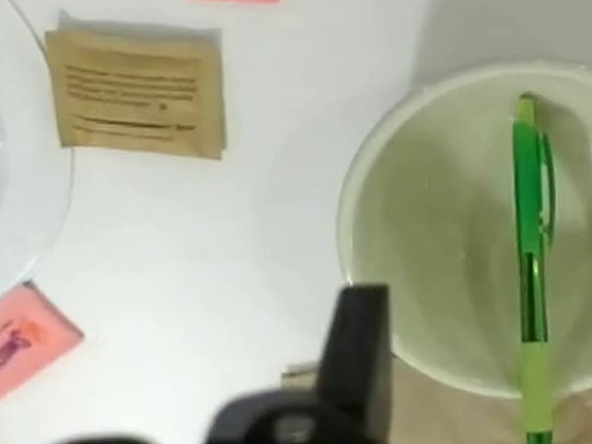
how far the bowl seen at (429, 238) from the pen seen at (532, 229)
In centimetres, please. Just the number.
4.5
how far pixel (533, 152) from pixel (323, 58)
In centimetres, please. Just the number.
8.7
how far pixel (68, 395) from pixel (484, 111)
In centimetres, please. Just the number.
22.4
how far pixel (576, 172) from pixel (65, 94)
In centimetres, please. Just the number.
19.8
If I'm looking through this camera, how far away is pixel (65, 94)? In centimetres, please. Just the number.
42.0
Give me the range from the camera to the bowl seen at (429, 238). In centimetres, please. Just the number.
41.2
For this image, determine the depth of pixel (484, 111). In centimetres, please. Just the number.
39.1
